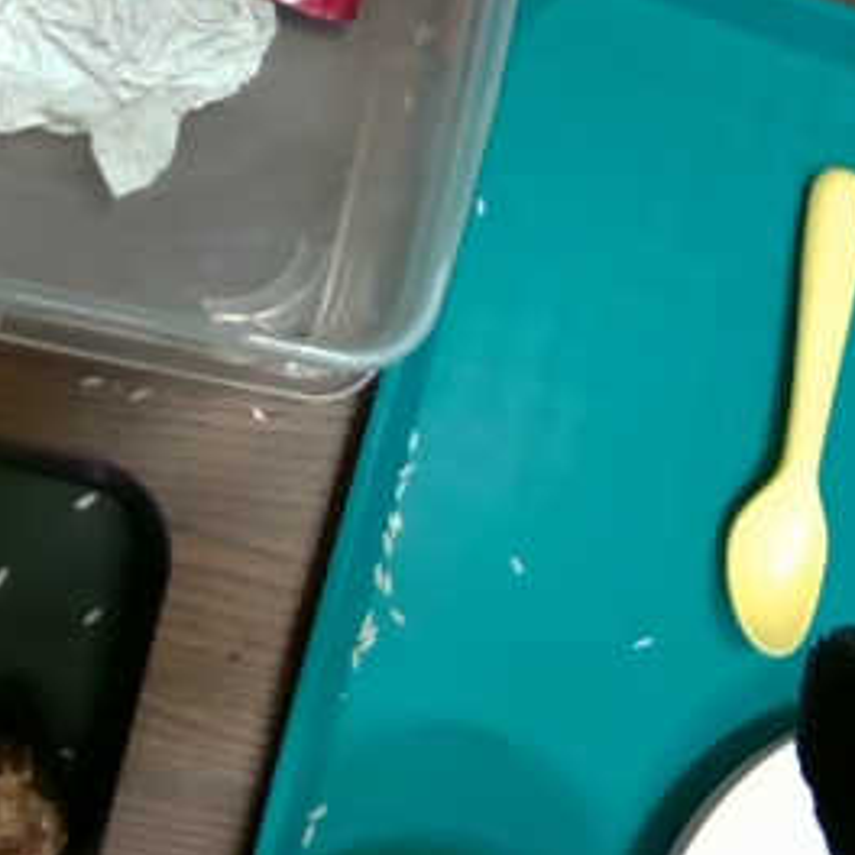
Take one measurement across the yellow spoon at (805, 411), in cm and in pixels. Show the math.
Real span: about 15.8 cm
Opposite edges: (758, 646), (853, 173)
Span in the image = sqrt((853 - 758)^2 + (646 - 173)^2) = 482 px
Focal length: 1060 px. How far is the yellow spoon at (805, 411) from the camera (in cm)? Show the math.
Distance from the camera = focal length * real span / span in the image = 1060 * 15.8 / 482 = 34.7 cm
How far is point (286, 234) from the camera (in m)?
0.33
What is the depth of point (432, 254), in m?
0.23
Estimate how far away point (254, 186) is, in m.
0.33
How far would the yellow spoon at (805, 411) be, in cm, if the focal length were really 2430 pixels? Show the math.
Distance from the camera = focal length * real span / span in the image = 2430 * 15.8 / 482 = 79.7 cm
